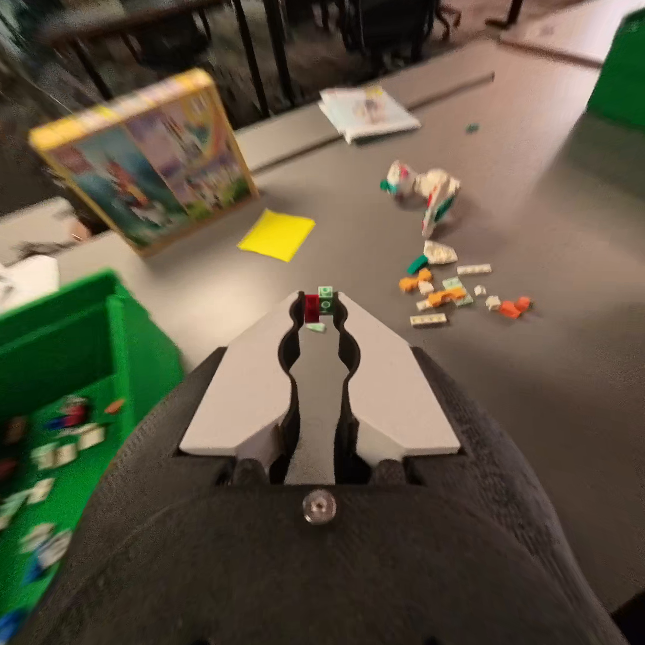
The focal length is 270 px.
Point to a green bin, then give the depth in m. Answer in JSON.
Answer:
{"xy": [62, 366], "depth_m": 0.249}

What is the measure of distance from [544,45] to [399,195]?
559 millimetres

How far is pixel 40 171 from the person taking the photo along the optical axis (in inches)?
88.72

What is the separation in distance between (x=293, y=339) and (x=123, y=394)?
0.390 ft

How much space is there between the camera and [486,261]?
0.966 feet

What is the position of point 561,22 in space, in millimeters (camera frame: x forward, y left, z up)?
(600, -530, 667)

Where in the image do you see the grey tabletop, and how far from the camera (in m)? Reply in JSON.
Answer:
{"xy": [523, 401], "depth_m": 0.216}

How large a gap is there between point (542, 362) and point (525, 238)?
0.504 feet

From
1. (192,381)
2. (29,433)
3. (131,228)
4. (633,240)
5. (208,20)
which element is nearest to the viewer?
(192,381)

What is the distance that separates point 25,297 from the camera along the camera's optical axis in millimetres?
362

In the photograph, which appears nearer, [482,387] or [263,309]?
[482,387]

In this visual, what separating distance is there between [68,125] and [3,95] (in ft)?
18.63

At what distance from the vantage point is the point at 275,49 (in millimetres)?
1884

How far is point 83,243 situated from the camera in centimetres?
41.6

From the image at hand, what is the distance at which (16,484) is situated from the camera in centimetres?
23.3

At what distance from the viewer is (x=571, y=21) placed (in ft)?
1.96

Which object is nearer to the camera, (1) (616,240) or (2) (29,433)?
(2) (29,433)

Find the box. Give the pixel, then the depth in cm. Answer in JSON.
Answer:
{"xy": [146, 160], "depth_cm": 31.2}

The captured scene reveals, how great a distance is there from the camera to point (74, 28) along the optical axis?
1.41 meters

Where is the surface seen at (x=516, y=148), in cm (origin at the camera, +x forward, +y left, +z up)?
(39.2, -28.1, 25.1)
